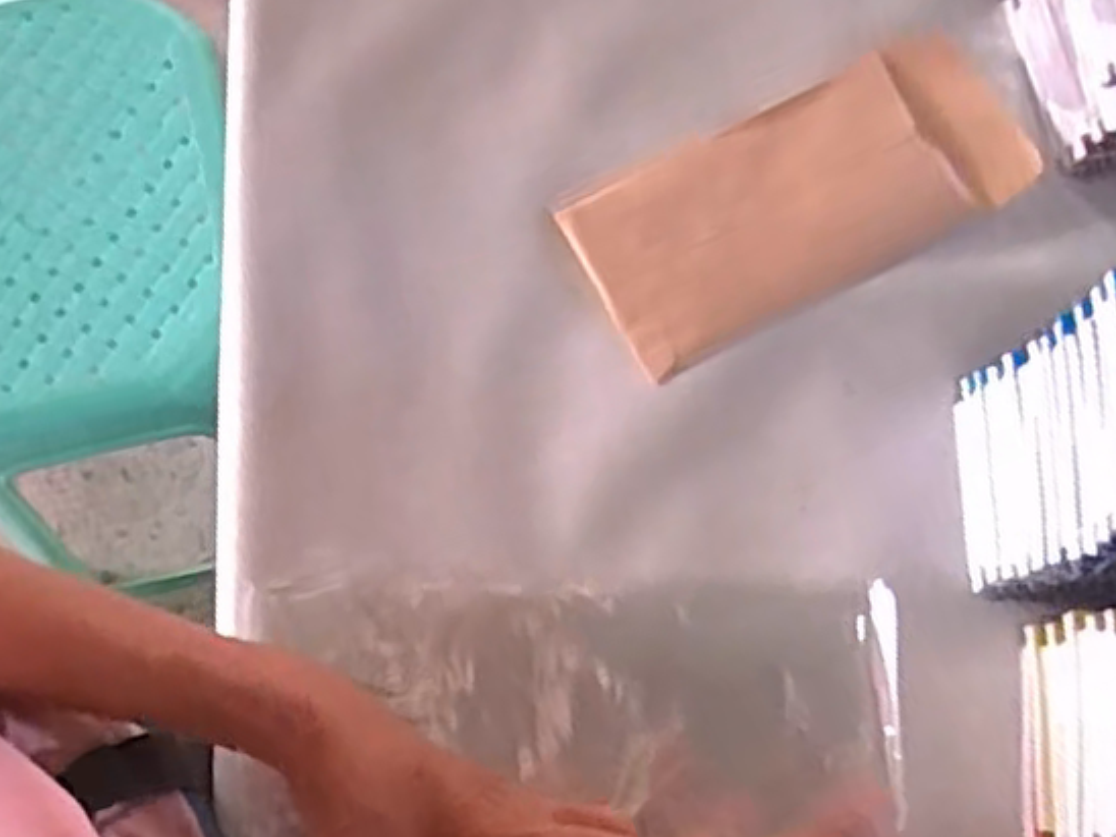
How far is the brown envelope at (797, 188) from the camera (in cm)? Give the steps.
Edges: (599, 301), (1008, 94)
True span ≈ 20.4 cm
Span in the image = √((1008 − 599)² + (301 − 94)²) = 458 px
Focal length ≈ 1200 px
Depth = focal length × true span / span in the image = 1200 × 20.4 / 458 = 53.4 cm
